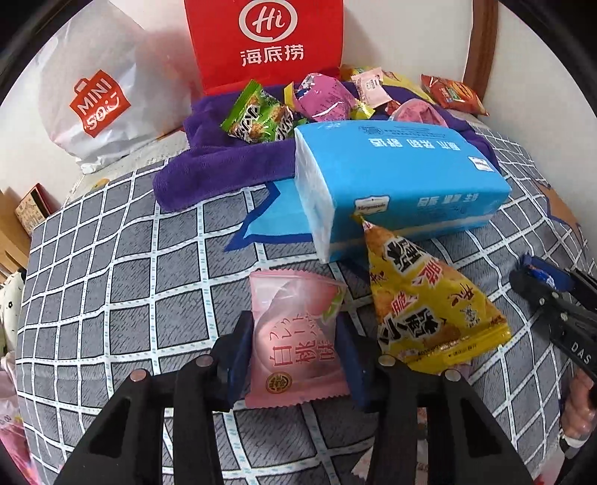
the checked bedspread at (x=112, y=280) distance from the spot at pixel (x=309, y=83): 274 mm.
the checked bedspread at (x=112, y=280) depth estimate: 141 mm.
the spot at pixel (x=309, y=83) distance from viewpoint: 201 mm.
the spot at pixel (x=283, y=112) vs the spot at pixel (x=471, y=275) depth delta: 52 mm.
